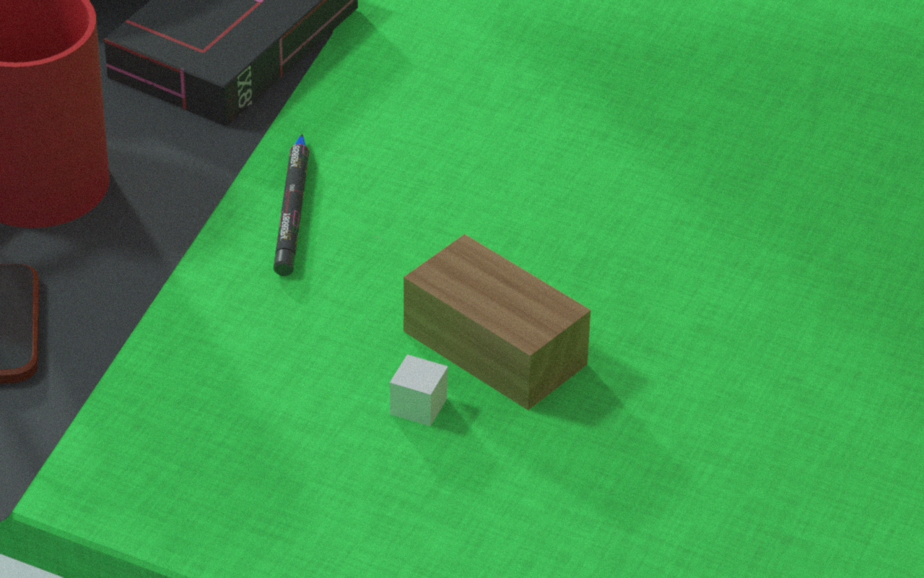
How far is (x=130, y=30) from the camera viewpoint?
1437mm

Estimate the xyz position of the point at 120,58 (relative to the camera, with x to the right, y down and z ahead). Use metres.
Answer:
(-0.169, -0.114, 1.435)

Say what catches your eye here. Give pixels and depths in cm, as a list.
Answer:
- cube (418, 390): 125.7 cm

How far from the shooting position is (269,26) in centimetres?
144.2

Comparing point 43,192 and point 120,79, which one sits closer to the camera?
point 43,192

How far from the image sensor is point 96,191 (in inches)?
53.98

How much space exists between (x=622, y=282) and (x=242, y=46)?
0.233m

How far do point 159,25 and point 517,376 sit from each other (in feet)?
0.977

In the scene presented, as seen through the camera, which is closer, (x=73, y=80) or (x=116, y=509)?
(x=116, y=509)

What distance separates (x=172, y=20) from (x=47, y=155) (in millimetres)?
138

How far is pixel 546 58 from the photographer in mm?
1468

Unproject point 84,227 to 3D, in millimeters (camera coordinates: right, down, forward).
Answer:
(-178, -29, 1364)

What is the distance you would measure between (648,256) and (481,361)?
0.117 metres

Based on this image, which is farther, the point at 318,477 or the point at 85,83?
the point at 85,83

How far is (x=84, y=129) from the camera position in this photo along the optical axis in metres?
1.341

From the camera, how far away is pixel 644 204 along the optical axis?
1383 millimetres

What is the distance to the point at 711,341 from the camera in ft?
4.304

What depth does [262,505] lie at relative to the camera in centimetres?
123.1
